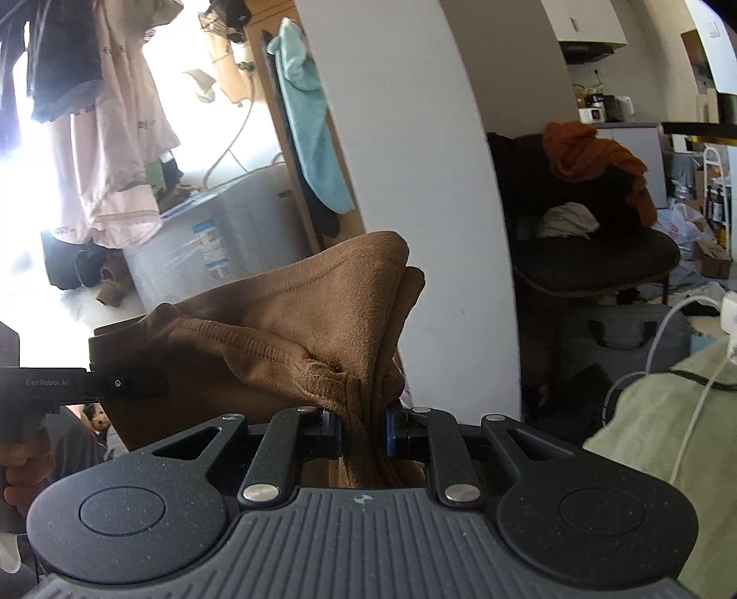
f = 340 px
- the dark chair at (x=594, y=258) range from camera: 72 centimeters
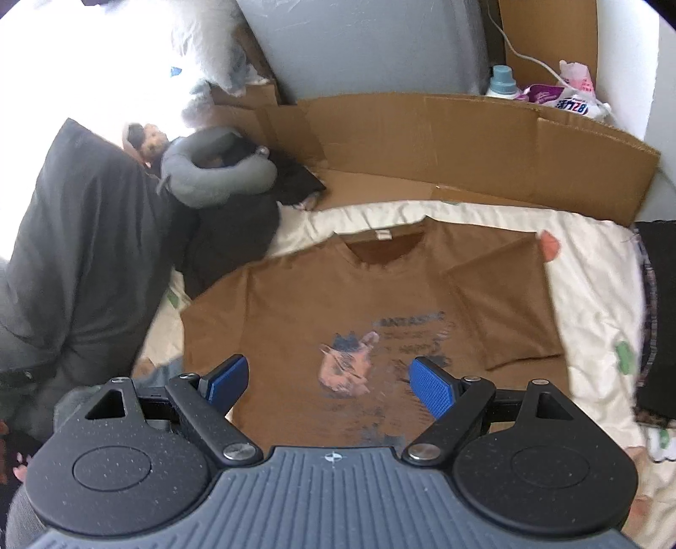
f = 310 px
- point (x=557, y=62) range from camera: 45 centimeters
